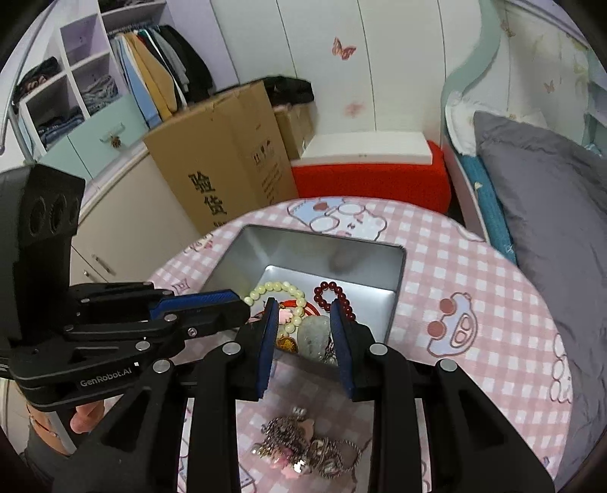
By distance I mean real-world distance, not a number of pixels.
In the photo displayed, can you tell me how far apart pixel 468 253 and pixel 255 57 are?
1.350 metres

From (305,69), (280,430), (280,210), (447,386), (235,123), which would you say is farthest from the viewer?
(305,69)

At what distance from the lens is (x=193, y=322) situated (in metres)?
0.107

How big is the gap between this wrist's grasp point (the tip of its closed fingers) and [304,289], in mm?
97

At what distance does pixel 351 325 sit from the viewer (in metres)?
0.096

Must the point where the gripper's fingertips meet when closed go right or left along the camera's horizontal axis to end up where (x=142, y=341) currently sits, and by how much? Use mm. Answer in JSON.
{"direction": "left", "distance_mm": 69}

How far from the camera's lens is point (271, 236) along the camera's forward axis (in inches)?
8.19

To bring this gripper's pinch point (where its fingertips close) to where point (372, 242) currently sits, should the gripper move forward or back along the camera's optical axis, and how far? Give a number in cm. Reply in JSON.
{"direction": "forward", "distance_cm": 3.5}

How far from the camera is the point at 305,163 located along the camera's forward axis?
1.086m

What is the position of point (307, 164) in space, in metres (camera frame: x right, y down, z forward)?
(0.022, -0.404, 1.088)

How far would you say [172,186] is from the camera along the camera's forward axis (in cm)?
88.5

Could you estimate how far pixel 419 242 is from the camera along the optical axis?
228 mm

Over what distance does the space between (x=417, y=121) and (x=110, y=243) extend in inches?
60.86

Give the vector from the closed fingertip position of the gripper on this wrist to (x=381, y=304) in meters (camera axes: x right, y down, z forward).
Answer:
(0.069, 0.014, 0.068)

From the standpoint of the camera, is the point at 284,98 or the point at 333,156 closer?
the point at 284,98

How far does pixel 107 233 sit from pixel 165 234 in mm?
297

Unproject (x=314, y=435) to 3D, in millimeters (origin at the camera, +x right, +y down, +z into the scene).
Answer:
(9, 143, 136)

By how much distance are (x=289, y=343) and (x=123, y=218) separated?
88.9 cm

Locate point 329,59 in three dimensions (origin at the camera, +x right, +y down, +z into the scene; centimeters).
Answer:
(13.3, -94.8, 90.0)

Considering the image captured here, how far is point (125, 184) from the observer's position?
2.304 ft

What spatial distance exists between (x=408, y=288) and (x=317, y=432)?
148mm

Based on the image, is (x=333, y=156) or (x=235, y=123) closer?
(x=235, y=123)

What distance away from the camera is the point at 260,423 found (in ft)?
0.491

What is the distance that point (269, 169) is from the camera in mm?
869

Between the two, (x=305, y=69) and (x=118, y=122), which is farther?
(x=305, y=69)

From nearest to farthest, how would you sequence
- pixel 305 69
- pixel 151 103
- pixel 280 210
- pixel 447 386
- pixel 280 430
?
1. pixel 447 386
2. pixel 280 430
3. pixel 280 210
4. pixel 151 103
5. pixel 305 69

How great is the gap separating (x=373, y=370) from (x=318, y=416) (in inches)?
4.61
